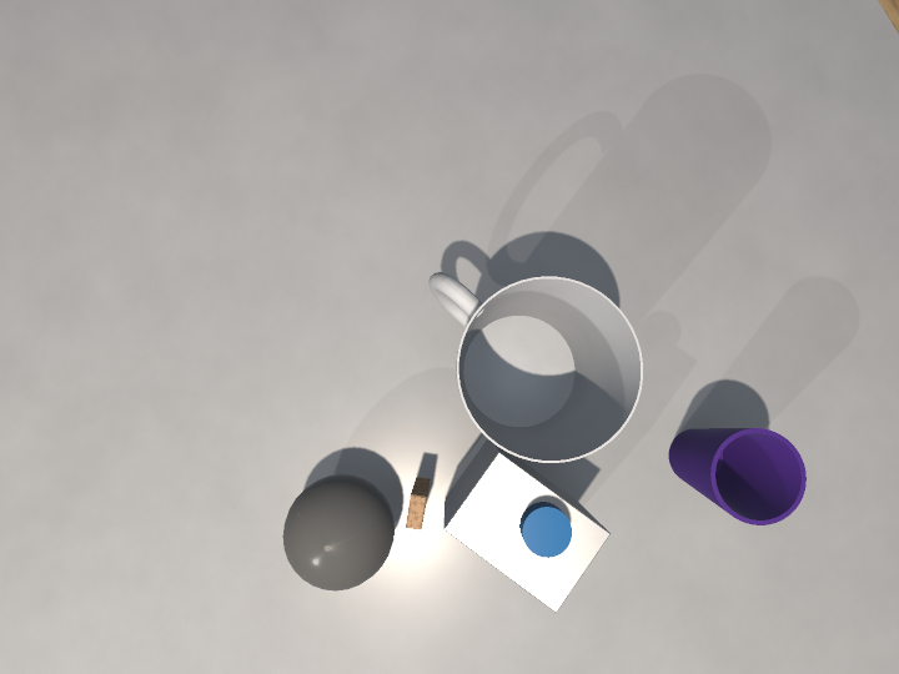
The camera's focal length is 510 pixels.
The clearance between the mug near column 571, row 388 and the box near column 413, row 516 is 5.2 cm.
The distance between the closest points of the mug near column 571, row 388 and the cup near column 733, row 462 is 6.4 cm.
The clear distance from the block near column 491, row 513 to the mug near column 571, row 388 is 0.5 cm.
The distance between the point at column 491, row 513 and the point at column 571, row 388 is 11.2 cm.
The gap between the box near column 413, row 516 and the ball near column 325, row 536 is 0.9 cm.
